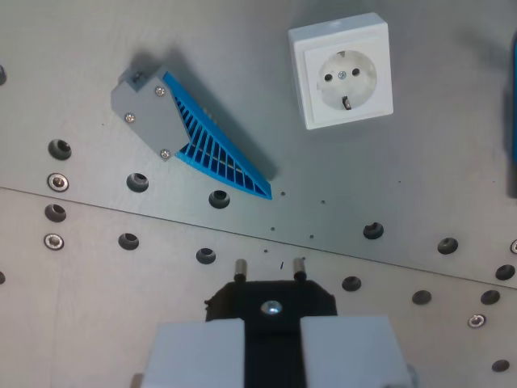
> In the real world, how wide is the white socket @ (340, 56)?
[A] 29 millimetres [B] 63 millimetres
B
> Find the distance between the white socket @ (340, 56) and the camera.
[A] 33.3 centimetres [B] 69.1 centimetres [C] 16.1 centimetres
A
